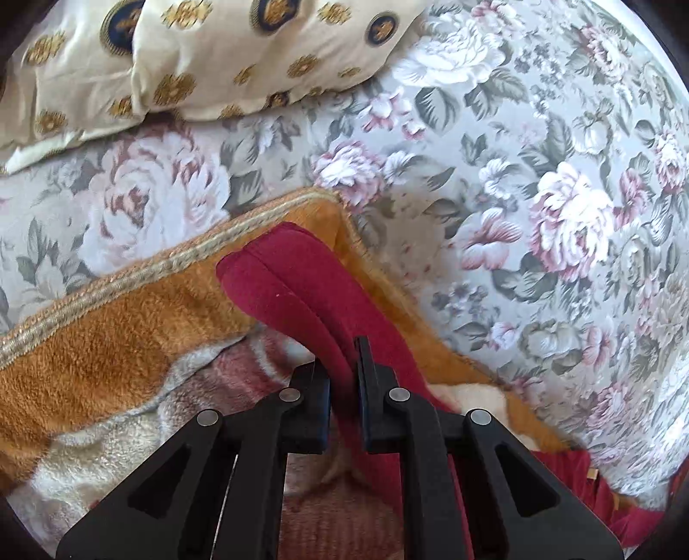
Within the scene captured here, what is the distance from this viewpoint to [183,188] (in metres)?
0.148

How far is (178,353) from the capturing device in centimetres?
13.5

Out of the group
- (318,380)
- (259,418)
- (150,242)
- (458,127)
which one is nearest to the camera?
(259,418)

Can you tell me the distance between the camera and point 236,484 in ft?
0.127

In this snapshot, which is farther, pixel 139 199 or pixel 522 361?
pixel 522 361

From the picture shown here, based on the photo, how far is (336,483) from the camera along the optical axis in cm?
13.2

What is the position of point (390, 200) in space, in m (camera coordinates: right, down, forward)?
(0.047, -0.078, 0.243)

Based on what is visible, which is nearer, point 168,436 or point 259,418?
point 259,418

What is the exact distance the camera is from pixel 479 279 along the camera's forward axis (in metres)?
0.233

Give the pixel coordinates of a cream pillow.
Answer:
(215, 56)

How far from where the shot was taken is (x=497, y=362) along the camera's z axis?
0.248m

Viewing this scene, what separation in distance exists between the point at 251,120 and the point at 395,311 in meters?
0.226

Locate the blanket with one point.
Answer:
(107, 344)

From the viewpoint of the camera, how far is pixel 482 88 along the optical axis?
0.189 m

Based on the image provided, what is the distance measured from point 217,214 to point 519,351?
1.025 feet

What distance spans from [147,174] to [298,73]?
0.127 meters

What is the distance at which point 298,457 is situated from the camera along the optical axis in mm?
127

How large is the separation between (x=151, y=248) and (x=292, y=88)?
0.541 feet

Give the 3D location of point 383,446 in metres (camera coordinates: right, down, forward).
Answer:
(0.011, 0.043, 0.059)
